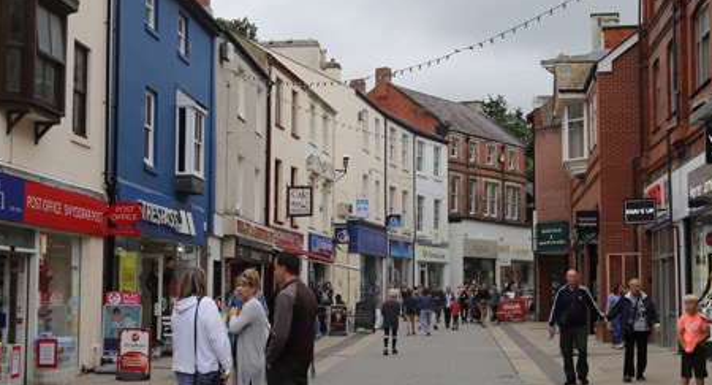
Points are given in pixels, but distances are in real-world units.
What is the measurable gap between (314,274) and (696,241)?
75.3 ft

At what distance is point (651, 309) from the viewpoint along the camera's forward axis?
16.0 meters

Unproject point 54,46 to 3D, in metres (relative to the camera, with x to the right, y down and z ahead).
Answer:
(-4.59, -2.22, 16.09)

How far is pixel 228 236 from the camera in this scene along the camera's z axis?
94.5 ft

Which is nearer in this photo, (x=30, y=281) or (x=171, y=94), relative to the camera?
(x=30, y=281)

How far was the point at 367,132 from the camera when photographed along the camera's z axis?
162ft

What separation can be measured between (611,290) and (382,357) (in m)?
7.84

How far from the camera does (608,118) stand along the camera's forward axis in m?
27.3

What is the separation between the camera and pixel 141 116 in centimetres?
2131

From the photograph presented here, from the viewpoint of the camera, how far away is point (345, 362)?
69.4ft

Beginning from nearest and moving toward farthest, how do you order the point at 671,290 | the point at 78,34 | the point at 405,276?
the point at 78,34, the point at 671,290, the point at 405,276

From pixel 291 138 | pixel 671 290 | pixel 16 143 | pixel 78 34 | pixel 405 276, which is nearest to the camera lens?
pixel 16 143

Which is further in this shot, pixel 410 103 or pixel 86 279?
pixel 410 103

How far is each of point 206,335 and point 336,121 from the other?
36.6m

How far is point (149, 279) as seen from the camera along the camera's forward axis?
72.0ft

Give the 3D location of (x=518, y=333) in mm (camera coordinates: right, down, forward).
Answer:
(5526, 4800, 34489)

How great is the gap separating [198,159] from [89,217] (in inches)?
309

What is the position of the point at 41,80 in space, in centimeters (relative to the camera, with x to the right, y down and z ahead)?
(-470, -168, 1580)

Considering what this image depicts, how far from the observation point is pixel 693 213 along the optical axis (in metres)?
19.5

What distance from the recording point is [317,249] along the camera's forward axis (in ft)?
132

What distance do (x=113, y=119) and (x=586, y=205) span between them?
1798 cm

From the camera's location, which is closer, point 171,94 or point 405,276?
point 171,94

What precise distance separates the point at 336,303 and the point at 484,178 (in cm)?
3232
